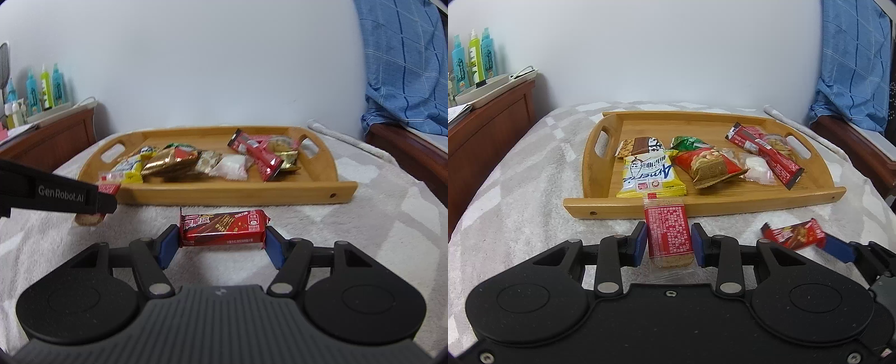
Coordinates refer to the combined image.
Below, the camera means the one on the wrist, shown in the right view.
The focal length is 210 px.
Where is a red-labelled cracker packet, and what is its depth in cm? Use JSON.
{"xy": [669, 231], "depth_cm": 15.1}
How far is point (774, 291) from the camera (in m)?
0.054
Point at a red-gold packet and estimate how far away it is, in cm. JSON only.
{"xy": [708, 166], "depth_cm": 22.0}
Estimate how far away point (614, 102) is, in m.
0.581
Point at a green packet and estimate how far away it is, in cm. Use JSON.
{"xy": [689, 143], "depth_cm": 29.0}
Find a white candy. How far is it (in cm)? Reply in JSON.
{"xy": [757, 168], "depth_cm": 26.1}
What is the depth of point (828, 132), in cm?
53.8
